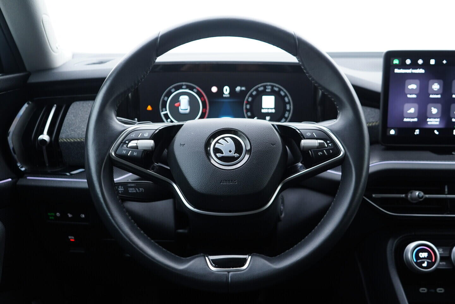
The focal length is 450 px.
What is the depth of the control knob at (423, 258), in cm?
68.1
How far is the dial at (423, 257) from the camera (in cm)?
68.1
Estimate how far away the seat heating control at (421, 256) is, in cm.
68.1
